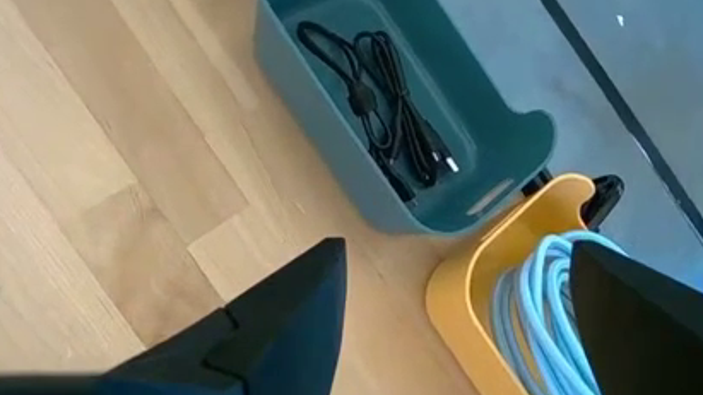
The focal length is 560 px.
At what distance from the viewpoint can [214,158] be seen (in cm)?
36.4

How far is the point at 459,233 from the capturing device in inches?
12.68

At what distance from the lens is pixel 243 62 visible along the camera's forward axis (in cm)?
38.6

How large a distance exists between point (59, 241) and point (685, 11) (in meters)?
2.406

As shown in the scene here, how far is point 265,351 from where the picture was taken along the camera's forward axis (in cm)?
6.6

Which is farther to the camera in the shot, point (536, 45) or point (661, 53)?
point (661, 53)

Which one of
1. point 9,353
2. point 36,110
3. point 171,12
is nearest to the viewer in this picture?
point 9,353

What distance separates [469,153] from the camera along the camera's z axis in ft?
1.404

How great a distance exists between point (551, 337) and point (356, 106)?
202 mm

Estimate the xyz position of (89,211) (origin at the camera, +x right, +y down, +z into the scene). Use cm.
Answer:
(-14.6, 0.7, 33.1)

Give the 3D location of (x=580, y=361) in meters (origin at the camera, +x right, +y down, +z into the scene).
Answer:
(0.125, 0.090, 0.295)

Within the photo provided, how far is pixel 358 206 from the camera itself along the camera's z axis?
38.0cm

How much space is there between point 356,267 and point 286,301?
1.004 feet

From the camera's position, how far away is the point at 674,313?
0.231ft

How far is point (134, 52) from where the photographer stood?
36.1cm

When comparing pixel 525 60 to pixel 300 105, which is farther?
pixel 525 60

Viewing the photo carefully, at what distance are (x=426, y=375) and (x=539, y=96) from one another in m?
1.437
